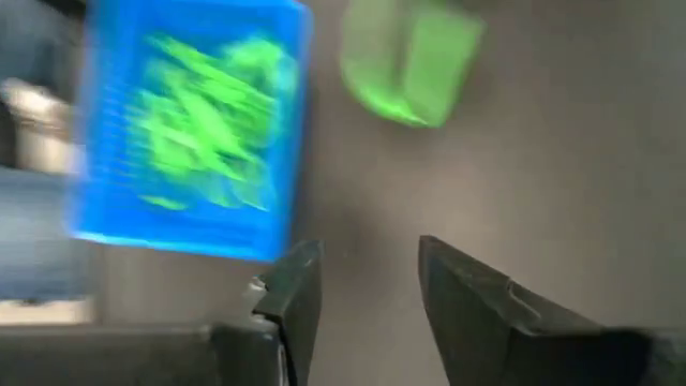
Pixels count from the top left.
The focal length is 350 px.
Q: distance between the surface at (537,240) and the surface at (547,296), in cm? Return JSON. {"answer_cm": 3.9}
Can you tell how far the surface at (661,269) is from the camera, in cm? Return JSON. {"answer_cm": 24.2}
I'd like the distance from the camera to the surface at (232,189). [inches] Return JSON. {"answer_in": 9.7}
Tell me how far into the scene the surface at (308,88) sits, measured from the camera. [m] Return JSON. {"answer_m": 0.258}
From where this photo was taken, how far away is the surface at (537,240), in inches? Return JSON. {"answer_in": 9.6}
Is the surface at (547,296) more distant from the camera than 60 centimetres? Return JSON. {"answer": false}
